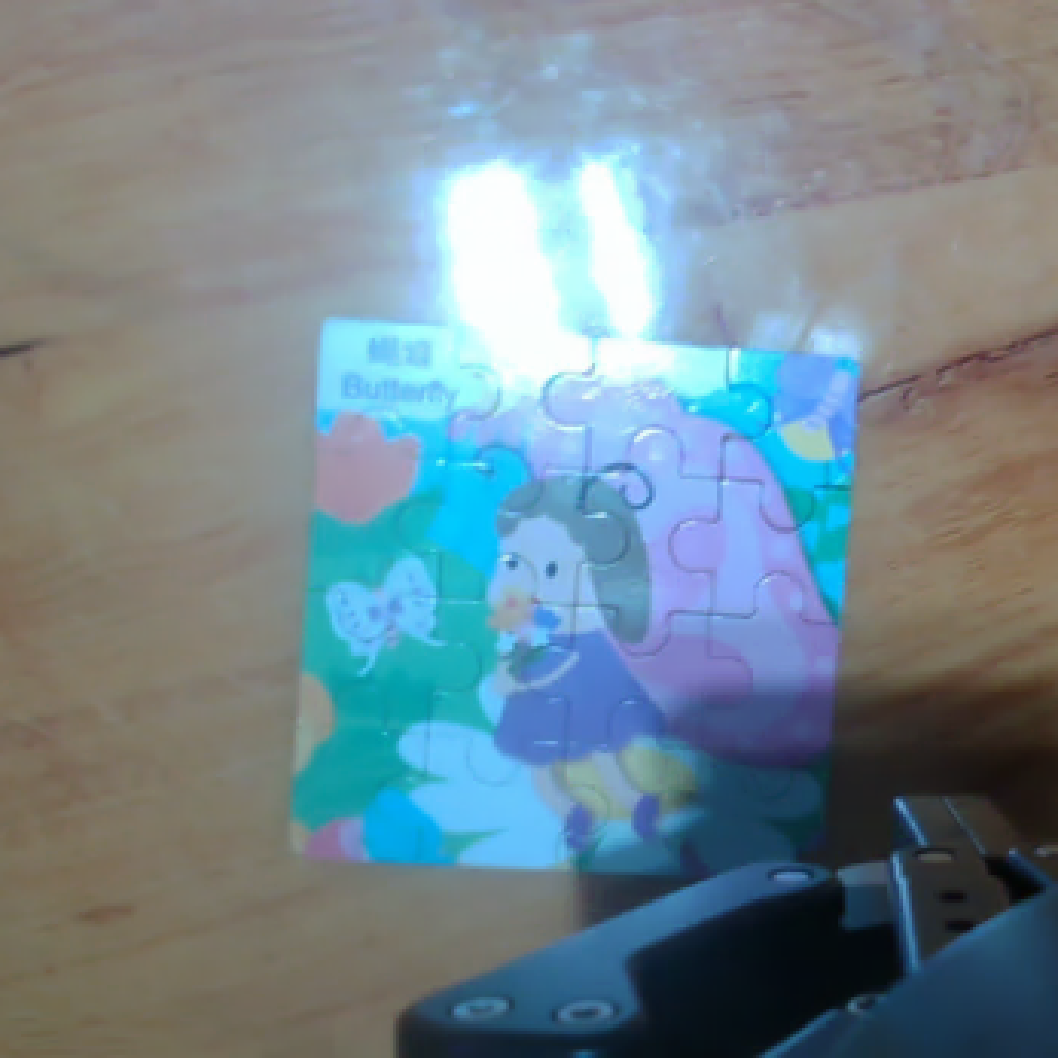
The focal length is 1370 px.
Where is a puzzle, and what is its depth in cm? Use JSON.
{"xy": [580, 489], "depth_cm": 31.2}
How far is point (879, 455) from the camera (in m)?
0.32
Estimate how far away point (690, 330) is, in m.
0.31
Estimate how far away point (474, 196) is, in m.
0.31
